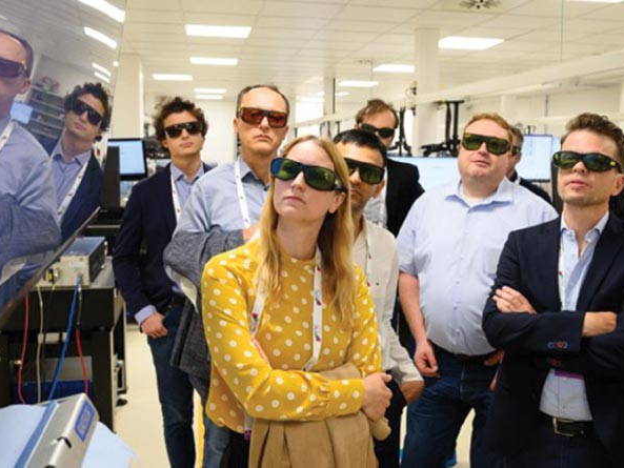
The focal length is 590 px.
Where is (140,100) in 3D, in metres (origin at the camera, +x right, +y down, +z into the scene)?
(-2.78, -2.17, 9.68)

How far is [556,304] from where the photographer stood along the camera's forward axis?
174 cm

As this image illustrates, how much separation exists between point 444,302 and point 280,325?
896mm

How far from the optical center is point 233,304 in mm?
1393

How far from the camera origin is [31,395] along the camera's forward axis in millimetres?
2755

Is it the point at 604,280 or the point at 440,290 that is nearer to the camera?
the point at 604,280

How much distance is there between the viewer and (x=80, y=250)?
2670 millimetres

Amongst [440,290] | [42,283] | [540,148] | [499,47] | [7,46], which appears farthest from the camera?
[499,47]

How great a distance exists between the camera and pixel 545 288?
176 cm

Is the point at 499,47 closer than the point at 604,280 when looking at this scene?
No

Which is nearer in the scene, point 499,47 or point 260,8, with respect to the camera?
point 260,8

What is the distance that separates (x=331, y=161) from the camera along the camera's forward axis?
1505mm

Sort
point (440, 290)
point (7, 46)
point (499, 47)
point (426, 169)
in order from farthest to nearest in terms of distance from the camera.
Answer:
point (499, 47)
point (426, 169)
point (440, 290)
point (7, 46)

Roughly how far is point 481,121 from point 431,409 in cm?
110

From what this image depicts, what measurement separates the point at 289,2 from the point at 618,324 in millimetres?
5306

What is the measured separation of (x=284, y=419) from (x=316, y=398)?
0.28 ft

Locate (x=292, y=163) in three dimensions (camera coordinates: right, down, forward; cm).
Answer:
(-5, -18, 148)

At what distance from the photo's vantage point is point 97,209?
5.47 feet

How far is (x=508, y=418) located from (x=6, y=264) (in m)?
1.49

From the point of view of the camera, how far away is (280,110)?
185 centimetres

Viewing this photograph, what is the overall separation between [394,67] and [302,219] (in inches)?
379

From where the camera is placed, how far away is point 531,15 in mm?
6507

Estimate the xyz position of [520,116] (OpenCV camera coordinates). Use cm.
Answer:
(544, -308, 1542)
